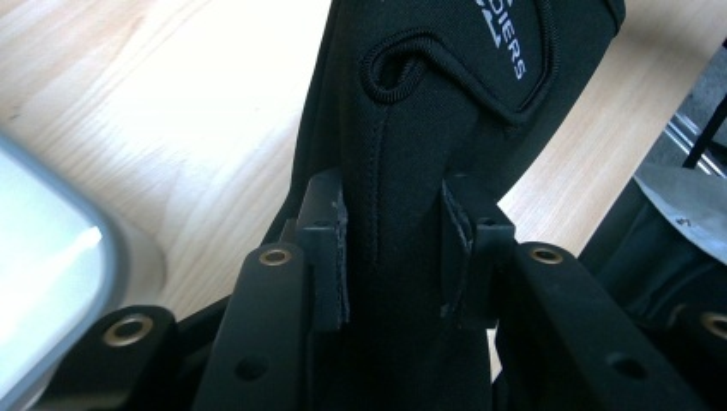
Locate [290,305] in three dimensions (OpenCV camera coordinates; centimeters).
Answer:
(-1.2, 1.7, 6.1)

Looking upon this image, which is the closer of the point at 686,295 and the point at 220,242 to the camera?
the point at 220,242

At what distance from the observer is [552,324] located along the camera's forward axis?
0.06 metres

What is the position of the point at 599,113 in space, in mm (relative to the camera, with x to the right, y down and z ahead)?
(200, -77, 311)

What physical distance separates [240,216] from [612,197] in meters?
0.29

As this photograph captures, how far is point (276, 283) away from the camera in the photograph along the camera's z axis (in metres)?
0.07

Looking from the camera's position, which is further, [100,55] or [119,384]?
[100,55]

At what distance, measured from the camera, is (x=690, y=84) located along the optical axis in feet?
1.10

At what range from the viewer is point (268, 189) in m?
0.25

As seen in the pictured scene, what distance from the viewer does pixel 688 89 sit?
0.33 meters

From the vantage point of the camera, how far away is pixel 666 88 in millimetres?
329

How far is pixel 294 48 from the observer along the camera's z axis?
27.5 centimetres

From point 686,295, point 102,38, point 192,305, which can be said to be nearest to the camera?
point 192,305

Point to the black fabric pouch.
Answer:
(429, 110)

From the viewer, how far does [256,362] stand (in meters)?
0.05

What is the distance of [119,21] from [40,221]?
0.18 meters

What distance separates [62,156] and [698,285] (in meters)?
0.47

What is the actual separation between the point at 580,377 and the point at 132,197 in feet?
0.84
